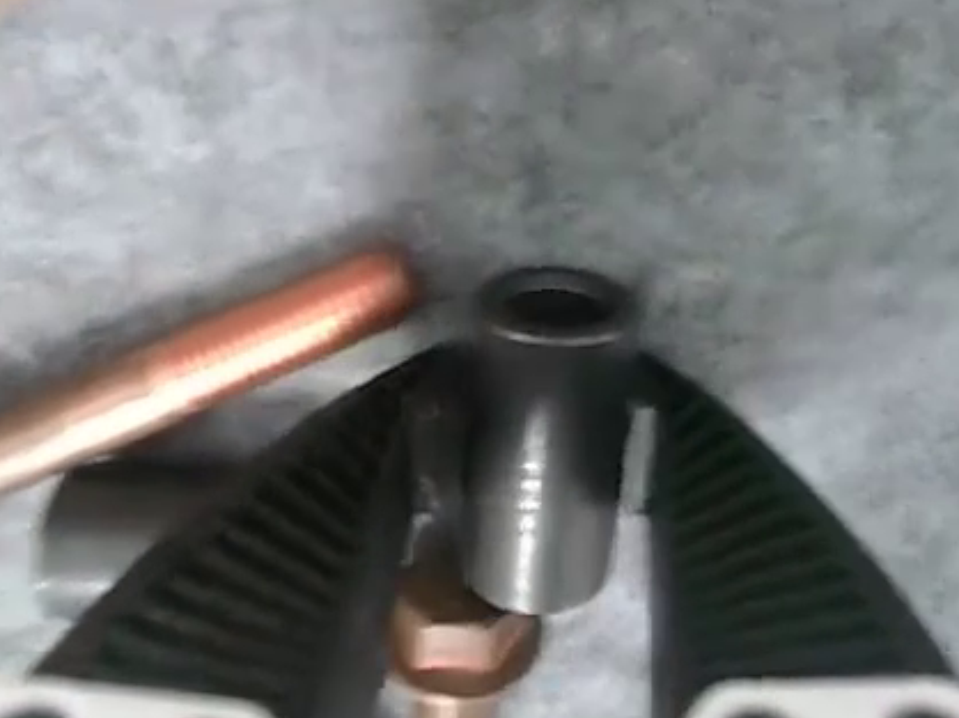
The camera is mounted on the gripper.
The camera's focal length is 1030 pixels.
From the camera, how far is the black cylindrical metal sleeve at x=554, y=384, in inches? ~3.9 inches
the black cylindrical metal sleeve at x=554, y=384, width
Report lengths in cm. ~1.6 centimeters
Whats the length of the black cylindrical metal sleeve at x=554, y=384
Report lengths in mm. ~36 millimeters
